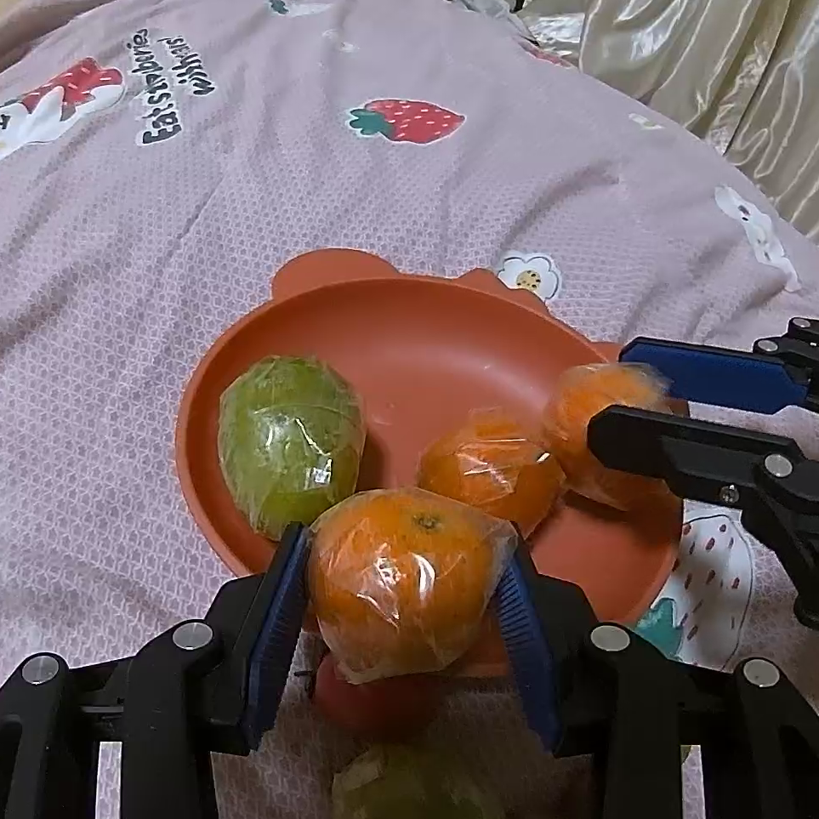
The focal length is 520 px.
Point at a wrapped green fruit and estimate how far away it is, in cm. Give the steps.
Pixel: (290, 444)
Endpoints: (221, 473), (359, 403)
Span in the image = √((359 - 221)² + (473 - 403)²) = 155 px
Actual span ≈ 4.2 cm
Distance = focal length × actual span / span in the image = 520 × 4.2 / 155 = 14.1 cm
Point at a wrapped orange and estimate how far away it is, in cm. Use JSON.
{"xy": [488, 465], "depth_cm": 13.2}
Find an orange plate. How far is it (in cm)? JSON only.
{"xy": [449, 345], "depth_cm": 18.9}
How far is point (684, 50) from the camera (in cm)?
95.9
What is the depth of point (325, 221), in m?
0.215
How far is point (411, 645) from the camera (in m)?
0.092
